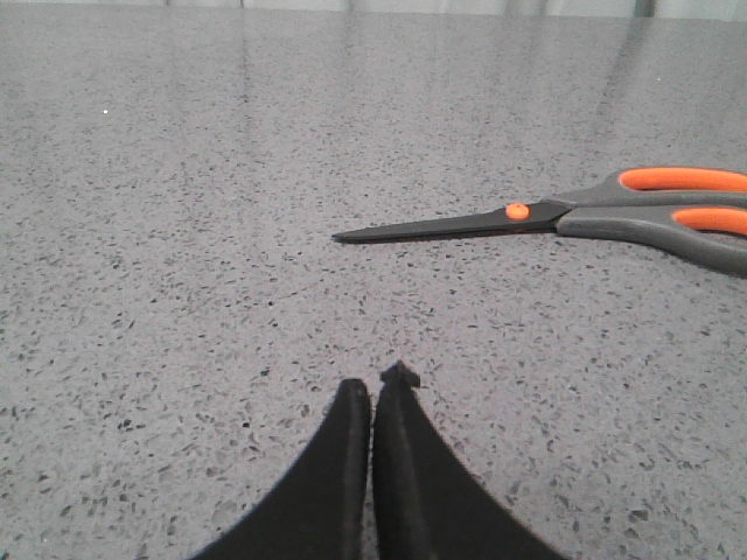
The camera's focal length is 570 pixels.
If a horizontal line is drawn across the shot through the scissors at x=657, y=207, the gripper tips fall below it.
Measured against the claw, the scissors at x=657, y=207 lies right.
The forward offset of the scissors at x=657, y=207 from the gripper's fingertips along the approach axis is 15 cm.
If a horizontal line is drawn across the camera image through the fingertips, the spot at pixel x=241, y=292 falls above it.
